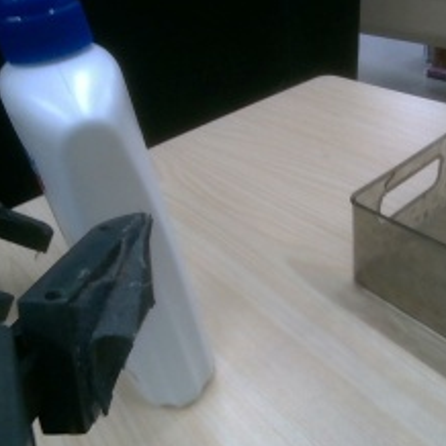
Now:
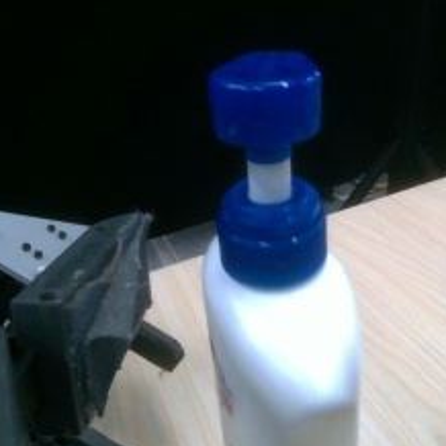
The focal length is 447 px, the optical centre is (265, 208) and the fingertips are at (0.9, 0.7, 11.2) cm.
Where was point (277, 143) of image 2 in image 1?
out of view
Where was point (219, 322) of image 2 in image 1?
[13, 109]
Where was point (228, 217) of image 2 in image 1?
out of view
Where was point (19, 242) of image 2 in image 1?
out of view
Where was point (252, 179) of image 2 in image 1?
out of view
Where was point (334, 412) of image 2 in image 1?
[96, 128]
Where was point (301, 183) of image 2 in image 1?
out of view
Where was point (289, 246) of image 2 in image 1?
[45, 17]
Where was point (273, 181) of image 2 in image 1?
out of view
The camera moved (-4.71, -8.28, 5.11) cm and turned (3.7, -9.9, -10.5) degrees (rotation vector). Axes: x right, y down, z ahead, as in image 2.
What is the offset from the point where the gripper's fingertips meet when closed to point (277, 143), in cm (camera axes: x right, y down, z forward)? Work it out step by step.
Same point in image 1: out of view, so can't triangulate
Estimated depth ≈ 11.6 cm
Right of the camera = (x - centre x) · depth / focal length = (277 - 265) · 11.6 / 447 = 0.3 cm
Down from the camera = (y - centre y) · depth / focal length = (143 - 208) · 11.6 / 447 = -1.7 cm
Offset = (right, down, depth) - fingertips = (0.3, -1.7, 11.6) - (0.9, 0.7, 11.2) = (-0.6, -2.4, 0.4) cm
Would closing now pinch that exact spot? no
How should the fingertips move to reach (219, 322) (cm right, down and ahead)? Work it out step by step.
Same point in image 1: (13, 109)
Lens distortion: small
With the camera's turn undone = (13, 109) rotated by (-3.7, 9.9, 10.5) degrees = (126, 111)
Disparity in y = 111 - 322 = -211 px
Pixels from centre = 111 - 208 = -97 px
Depth = (focal length · move down - pixels from centre · move ahead) / disparity = (447 · (-8.28) - (-97) · 5.11) / (-211) = (-3701.16 - (-495.67)) / (-211) = -3205.49 / (-211) = 15.2 cm
Right of the camera = (x - centre x) · depth / focal length = (219 - 265) · 15.2 / 447 = -1.6 cm
Down from the camera = (y - centre y) · depth / focal length = (322 - 208) · 15.2 / 447 = 3.9 cm
Offset = (right, down, depth) - fingertips = (-1.6, 3.9, 15.2) - (0.9, 0.7, 11.2) = (-2.5, 3.2, 4.0) cm
Would closing now pinch that exact spot? no
